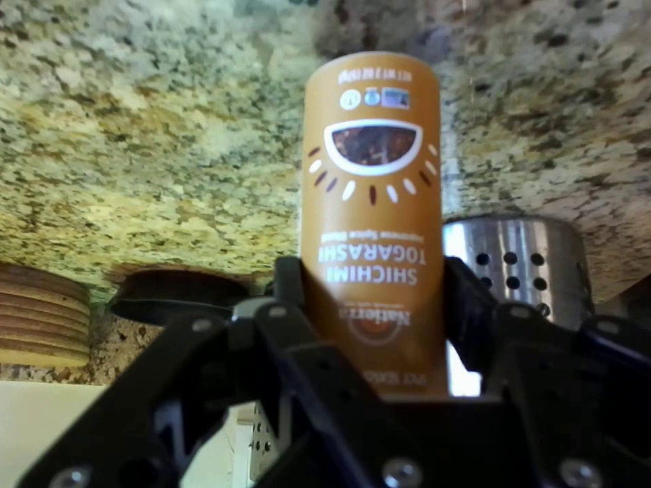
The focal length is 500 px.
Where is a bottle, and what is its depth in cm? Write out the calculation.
Pixel: (371, 204)
Opposite edges: (299, 230), (442, 224)
Size in pixels = √((442 - 299)² + (230 - 224)²) = 143 px
Actual size ≈ 4.5 cm
Depth = focal length · actual size / size in pixels = 500 · 4.5 / 143 = 15.7 cm
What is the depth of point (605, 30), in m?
0.172
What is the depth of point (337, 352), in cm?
10.1
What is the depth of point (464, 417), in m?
0.091
